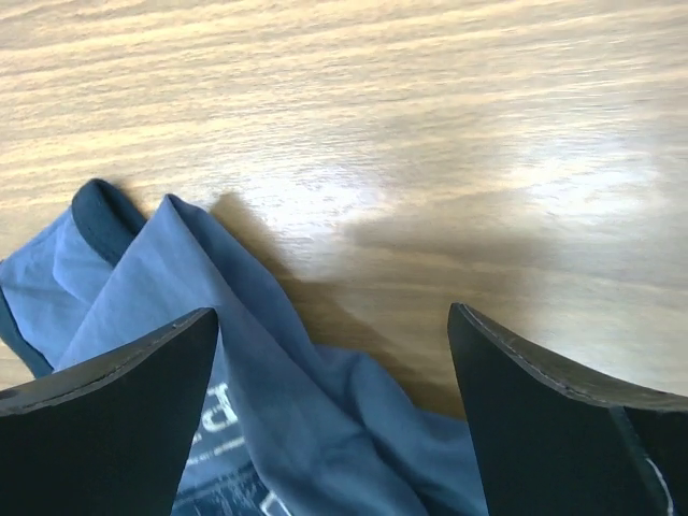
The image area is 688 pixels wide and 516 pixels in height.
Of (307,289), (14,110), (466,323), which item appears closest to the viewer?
(466,323)

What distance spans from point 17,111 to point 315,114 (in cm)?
14.7

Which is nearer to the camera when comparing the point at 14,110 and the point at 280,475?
the point at 280,475

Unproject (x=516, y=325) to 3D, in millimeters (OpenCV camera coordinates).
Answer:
(63, 24, 156)

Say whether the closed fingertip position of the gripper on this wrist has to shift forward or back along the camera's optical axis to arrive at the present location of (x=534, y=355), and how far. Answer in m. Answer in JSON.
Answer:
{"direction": "back", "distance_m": 0.053}

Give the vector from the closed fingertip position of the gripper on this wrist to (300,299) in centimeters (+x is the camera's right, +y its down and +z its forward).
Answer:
(-1.4, -0.3, 2.6)

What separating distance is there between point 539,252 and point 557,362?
0.068 metres

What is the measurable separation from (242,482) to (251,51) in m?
0.166

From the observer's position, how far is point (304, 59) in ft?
0.525

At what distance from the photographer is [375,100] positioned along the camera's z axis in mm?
156

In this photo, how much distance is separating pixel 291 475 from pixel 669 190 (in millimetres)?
160

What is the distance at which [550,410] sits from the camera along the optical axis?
7.6 cm

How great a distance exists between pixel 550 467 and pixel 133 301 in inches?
5.89

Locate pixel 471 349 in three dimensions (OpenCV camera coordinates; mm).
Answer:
(37, 26, 124)

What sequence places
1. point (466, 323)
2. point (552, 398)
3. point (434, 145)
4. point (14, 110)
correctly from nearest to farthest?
point (552, 398) → point (466, 323) → point (434, 145) → point (14, 110)

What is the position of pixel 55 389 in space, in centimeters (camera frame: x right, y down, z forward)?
(-5.3, 2.4, 7.7)

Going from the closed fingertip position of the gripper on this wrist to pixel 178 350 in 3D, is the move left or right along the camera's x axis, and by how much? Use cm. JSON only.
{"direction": "left", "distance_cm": 4.0}

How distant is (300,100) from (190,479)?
154mm

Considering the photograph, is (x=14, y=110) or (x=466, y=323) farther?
(x=14, y=110)

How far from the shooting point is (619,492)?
60 millimetres

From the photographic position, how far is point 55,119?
19.2cm

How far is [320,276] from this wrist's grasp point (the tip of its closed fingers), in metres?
0.026

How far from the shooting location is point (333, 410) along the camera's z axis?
155mm

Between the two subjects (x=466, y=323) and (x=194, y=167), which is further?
(x=194, y=167)

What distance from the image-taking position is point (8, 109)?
198mm

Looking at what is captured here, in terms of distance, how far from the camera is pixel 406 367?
0.553ft

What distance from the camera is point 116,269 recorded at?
166mm
